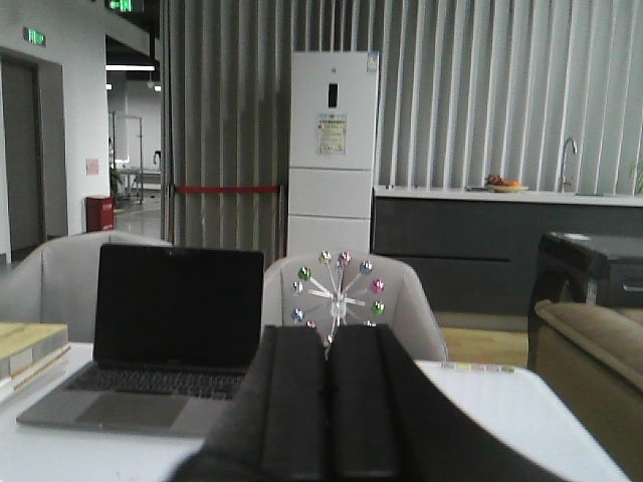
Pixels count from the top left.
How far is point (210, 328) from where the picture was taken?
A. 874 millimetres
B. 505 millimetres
A
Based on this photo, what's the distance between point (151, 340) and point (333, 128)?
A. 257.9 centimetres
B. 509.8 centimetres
A
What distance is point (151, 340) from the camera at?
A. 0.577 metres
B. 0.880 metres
B
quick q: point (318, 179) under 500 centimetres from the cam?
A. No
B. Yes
B
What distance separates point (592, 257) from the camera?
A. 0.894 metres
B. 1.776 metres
B
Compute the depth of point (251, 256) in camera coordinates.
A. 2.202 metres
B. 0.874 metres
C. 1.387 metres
B
